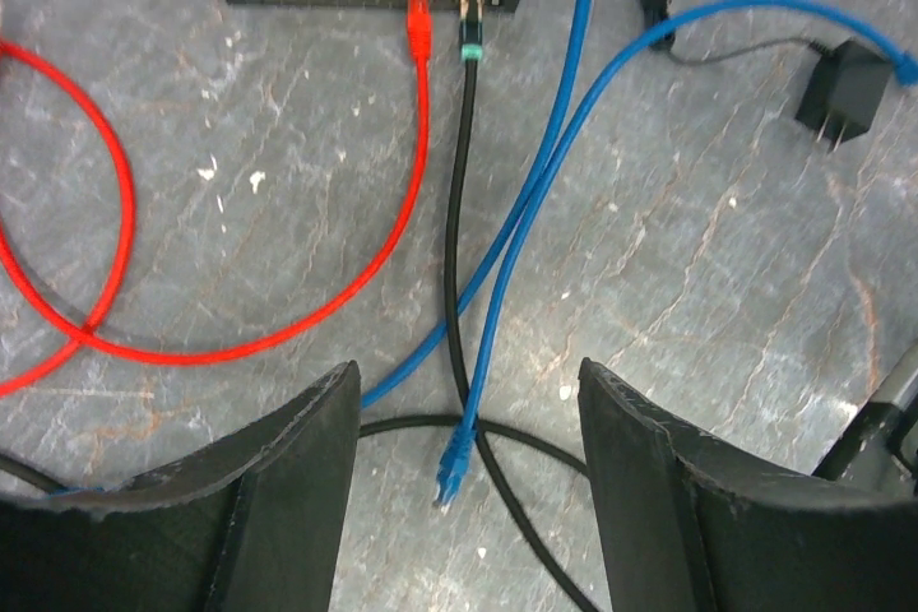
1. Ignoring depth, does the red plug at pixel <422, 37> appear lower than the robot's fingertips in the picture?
No.
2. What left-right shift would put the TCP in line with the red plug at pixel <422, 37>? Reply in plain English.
About 2.7 cm to the left, I think.
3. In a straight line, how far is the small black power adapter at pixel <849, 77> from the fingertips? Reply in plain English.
Close to 32.9 cm.
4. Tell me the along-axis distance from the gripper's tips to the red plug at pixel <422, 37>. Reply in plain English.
Looks like 22.0 cm.
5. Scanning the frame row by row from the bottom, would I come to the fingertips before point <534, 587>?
No.
